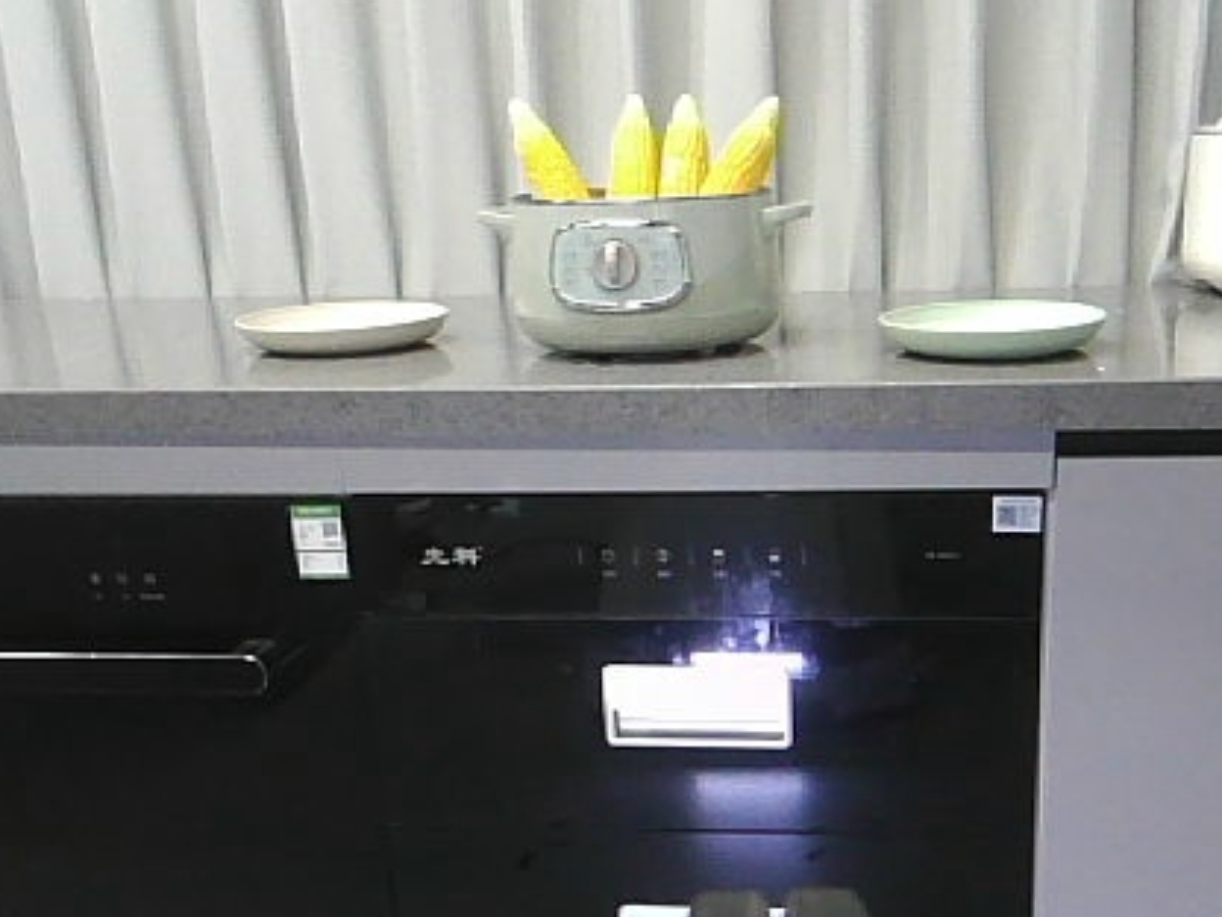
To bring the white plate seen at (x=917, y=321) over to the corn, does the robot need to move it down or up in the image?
Up
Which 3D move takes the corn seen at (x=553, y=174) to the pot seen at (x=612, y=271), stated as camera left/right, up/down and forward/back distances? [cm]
Right: 6 cm; down: 11 cm; back: 10 cm
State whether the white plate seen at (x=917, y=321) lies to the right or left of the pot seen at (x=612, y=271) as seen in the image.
Right
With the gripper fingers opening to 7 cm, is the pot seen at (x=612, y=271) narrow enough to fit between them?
No
